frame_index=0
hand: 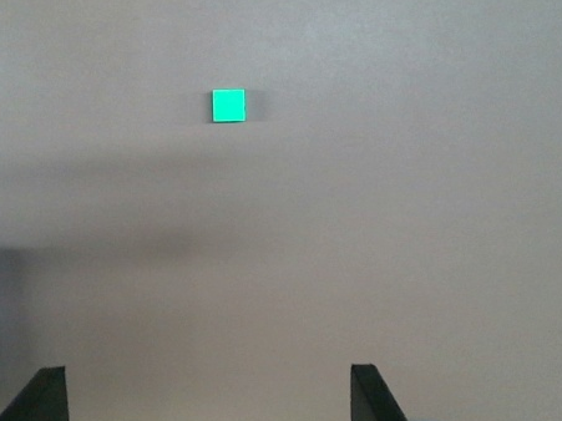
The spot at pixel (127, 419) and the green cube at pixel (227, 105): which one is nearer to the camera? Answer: green cube at pixel (227, 105)
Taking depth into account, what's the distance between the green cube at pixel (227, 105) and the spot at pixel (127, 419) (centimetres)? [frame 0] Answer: 45.3
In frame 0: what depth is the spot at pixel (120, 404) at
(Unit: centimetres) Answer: 65.3
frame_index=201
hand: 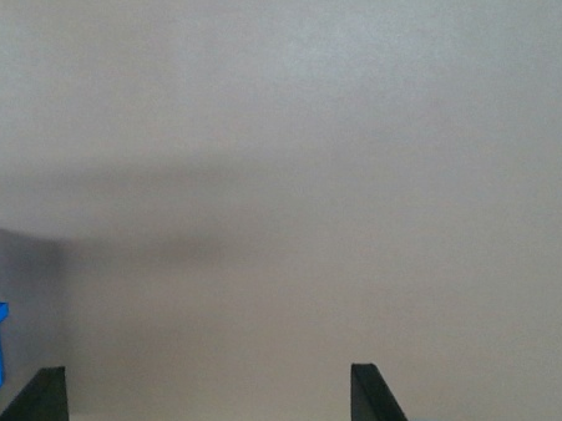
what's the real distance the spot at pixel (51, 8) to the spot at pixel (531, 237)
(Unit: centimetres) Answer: 66.0
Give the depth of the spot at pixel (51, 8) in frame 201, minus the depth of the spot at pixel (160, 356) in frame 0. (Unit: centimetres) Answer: -8.5
